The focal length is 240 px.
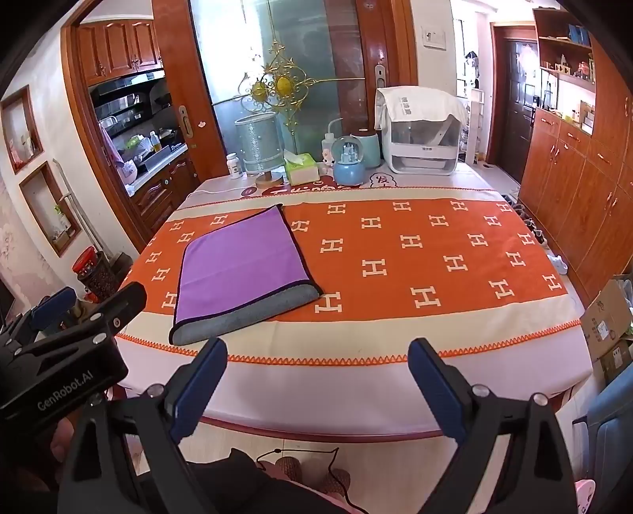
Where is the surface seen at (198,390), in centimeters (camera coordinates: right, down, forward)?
(-5.0, 5.0, 8.4)

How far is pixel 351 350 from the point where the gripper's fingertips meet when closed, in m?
0.24

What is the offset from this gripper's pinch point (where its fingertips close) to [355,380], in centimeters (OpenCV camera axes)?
(5.3, 11.8, 19.0)

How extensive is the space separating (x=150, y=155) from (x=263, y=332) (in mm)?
1907

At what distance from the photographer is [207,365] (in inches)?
3.76

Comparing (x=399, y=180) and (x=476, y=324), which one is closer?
(x=476, y=324)

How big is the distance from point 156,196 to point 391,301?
180.1 centimetres

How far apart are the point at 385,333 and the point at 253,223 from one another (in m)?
0.43

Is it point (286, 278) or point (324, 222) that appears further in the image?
point (324, 222)

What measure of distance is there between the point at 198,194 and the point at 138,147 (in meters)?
1.18

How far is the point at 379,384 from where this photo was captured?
308mm

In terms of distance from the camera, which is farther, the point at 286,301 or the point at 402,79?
the point at 402,79

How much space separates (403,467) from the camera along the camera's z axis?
0.70 m

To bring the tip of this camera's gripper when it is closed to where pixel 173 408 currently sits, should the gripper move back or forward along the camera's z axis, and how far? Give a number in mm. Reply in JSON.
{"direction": "back", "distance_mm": 64}

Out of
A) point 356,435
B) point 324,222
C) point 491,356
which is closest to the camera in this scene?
point 356,435

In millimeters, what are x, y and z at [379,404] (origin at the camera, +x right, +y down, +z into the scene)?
(85, 181, 288)

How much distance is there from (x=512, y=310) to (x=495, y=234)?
232 millimetres

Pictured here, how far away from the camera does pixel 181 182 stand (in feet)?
5.69

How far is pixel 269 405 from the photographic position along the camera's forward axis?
0.31 meters

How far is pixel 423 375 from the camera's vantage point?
0.10m

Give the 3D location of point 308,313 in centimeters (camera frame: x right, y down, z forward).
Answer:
(-1.5, 7.1, 40.9)

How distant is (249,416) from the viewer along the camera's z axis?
0.30 meters

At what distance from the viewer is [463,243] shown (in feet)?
1.56

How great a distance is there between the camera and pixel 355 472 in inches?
28.38

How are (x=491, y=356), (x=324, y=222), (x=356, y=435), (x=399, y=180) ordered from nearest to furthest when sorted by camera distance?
1. (x=356, y=435)
2. (x=491, y=356)
3. (x=324, y=222)
4. (x=399, y=180)

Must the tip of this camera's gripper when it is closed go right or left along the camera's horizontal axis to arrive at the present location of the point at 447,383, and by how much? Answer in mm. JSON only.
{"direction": "right", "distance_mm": 50}

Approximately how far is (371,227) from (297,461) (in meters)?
0.93
